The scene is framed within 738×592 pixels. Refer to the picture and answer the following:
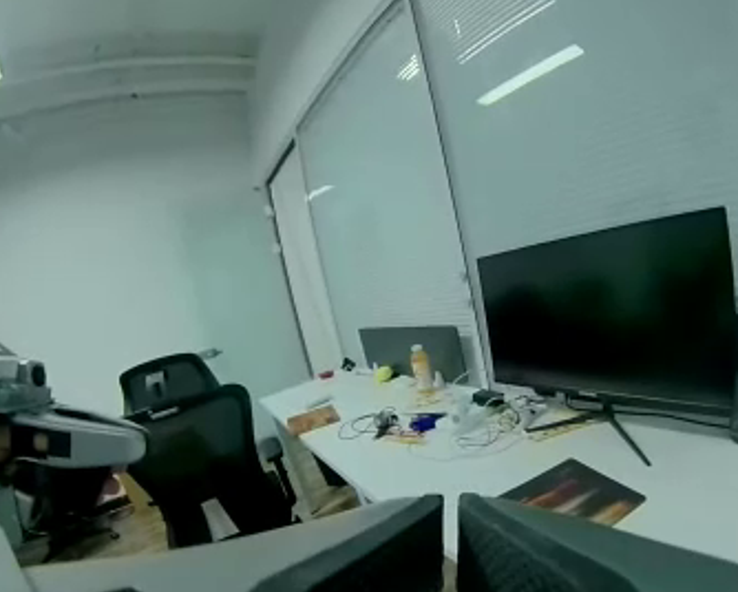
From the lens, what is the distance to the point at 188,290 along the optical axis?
291.1 cm

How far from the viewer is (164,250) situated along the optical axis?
2.871 meters

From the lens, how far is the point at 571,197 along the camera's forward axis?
0.762 metres

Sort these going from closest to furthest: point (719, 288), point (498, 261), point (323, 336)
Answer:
point (719, 288)
point (498, 261)
point (323, 336)

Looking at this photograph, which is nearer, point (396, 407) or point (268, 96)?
point (396, 407)

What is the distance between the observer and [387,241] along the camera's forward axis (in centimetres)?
154.4

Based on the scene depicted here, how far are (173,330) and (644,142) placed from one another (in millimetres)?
3292

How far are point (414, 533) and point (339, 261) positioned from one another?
1981 millimetres

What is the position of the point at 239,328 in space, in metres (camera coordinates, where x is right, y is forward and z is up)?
(-1.162, 3.012, -0.269)

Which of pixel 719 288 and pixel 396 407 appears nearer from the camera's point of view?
pixel 719 288

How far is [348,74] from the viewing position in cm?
164.6

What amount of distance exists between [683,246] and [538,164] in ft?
1.682

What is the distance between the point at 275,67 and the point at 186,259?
1.749 meters

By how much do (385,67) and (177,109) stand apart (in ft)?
8.708

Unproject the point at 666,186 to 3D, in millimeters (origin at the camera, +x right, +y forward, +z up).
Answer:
(634, 544, 269)

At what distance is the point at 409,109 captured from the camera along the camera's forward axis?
1.267 metres

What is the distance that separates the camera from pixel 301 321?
119.78 inches

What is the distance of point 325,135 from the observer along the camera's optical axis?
6.395ft

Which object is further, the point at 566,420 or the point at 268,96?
the point at 268,96

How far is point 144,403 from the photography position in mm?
997

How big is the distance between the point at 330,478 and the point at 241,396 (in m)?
1.398

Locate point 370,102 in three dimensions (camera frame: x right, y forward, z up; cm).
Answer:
(-2.5, 150.6, 90.7)

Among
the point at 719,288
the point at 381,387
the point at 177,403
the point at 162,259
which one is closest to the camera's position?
the point at 719,288
